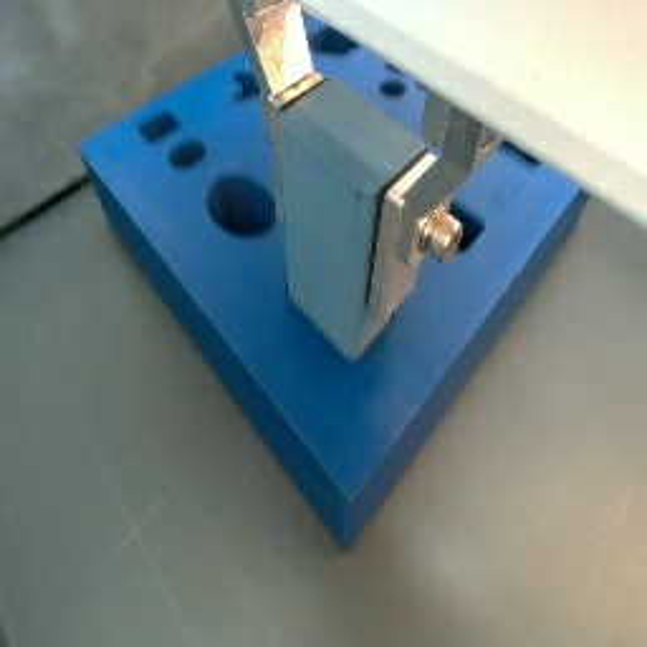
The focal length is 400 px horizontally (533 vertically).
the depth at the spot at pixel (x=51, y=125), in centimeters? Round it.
29 centimeters
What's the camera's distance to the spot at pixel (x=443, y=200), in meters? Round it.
0.11 meters
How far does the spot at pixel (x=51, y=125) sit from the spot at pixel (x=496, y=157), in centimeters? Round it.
30 centimeters
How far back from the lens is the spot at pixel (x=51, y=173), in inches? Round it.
11 inches
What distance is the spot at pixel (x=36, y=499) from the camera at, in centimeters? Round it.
19 centimeters
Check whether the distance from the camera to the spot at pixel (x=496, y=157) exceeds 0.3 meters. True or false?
false
